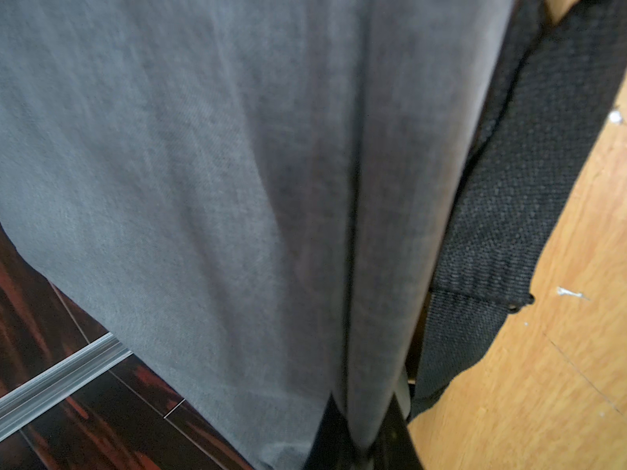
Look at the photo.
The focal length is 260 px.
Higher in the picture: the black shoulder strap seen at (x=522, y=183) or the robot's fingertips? The black shoulder strap seen at (x=522, y=183) is higher in the picture.
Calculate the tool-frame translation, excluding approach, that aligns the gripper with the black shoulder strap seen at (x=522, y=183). It's 4.7 centimetres right and 6.7 centimetres up in the gripper's frame.
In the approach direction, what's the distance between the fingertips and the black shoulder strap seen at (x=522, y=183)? That'd be 0.9 centimetres.
